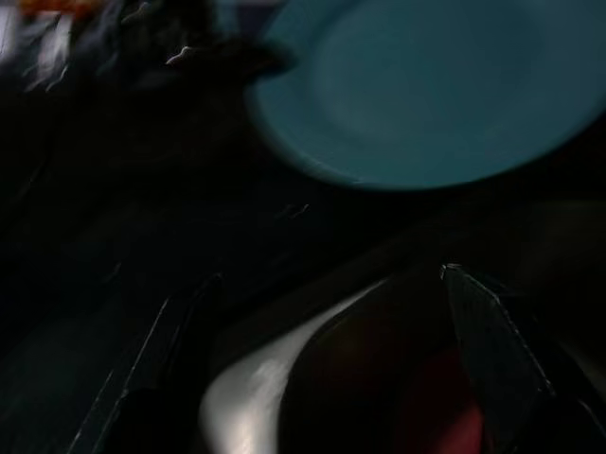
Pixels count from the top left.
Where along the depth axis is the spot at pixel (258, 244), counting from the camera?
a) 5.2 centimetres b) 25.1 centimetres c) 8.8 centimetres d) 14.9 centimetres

b)

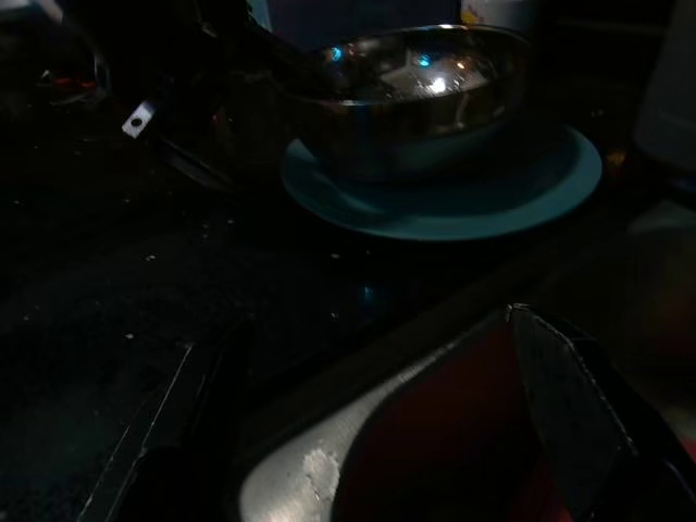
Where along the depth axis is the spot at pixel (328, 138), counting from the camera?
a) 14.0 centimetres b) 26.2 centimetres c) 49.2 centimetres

b)

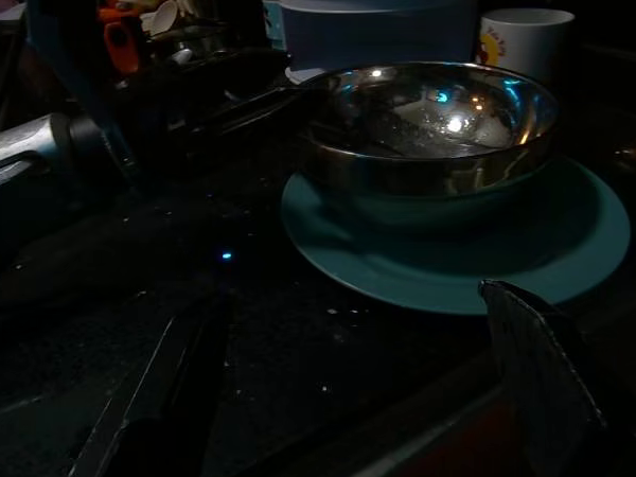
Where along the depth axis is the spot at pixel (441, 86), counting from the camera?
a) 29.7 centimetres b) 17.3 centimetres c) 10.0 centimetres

a)

